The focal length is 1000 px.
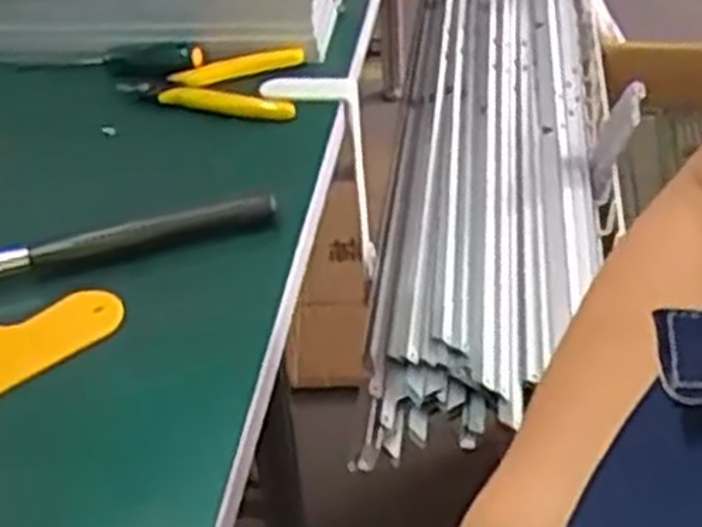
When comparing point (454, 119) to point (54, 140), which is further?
point (454, 119)

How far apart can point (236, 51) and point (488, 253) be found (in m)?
0.231

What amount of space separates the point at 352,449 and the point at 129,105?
26.9cm

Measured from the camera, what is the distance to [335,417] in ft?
2.135

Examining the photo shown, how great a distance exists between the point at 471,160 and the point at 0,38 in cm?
37.7

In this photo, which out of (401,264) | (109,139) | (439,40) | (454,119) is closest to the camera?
(109,139)

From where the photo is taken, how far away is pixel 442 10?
1015 mm

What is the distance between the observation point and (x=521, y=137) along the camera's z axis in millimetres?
856

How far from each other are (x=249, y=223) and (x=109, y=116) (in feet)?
0.569

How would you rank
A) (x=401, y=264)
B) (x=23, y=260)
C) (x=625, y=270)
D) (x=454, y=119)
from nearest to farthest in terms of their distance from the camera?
1. (x=625, y=270)
2. (x=23, y=260)
3. (x=401, y=264)
4. (x=454, y=119)

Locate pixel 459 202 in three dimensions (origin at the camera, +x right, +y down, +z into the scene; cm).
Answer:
(8.3, -4.6, 77.1)

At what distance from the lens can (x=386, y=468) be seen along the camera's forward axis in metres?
0.647

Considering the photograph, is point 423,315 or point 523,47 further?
point 523,47

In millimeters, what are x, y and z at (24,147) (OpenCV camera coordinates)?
(-219, -78, 659)

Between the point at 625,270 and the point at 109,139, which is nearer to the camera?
the point at 625,270

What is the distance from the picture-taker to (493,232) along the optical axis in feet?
2.464

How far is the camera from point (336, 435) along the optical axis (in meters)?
0.649

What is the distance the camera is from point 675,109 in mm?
1127

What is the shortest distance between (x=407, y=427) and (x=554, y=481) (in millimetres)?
318

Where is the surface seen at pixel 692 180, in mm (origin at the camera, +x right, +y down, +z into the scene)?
(128, -31, 384)

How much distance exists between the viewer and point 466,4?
1.018 metres

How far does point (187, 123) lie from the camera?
63.7 cm

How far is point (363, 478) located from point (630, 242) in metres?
0.310
